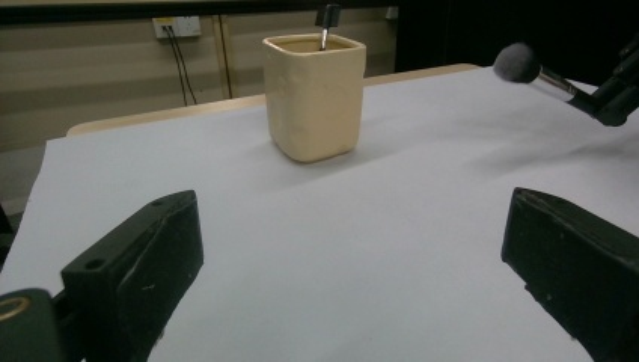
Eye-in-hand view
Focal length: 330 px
The true length of the cup, not its pixel size, is 5.3 in.
The span of the cup from edge to edge is 3.7 in.
From the lens, the cup is about 11.1 in away.
